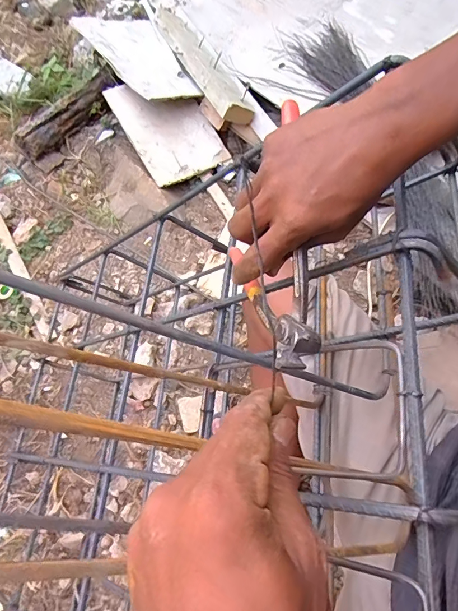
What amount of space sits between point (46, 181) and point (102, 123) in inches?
9.60

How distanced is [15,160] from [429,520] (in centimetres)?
137.5

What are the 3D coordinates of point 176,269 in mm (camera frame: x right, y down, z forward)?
(-139, -94, 1045)

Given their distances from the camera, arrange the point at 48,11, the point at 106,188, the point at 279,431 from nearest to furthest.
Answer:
the point at 279,431, the point at 106,188, the point at 48,11

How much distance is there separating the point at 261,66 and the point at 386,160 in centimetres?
111.0

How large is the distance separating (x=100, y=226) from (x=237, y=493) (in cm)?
110.9

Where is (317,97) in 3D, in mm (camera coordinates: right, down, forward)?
(239, -560, 1069)

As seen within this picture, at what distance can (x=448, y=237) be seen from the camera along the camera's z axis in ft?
2.699

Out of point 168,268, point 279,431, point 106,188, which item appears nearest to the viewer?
point 279,431

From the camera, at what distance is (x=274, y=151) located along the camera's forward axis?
28.0 centimetres

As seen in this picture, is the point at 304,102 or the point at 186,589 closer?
the point at 186,589

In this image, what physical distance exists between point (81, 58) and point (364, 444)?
149.7cm

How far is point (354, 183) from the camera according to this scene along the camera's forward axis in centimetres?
26.4

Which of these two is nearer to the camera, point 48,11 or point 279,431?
point 279,431

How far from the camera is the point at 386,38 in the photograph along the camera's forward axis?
3.482 feet

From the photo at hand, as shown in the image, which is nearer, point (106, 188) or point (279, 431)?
point (279, 431)

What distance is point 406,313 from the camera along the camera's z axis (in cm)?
27.7

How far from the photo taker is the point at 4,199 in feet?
3.751

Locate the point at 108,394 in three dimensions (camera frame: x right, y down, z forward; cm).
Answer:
(-28.3, 20.9, 93.6)

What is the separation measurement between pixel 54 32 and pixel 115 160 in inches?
28.15

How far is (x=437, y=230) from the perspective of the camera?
2.710 feet

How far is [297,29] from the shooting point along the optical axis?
1.173 metres

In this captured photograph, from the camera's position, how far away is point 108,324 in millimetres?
999
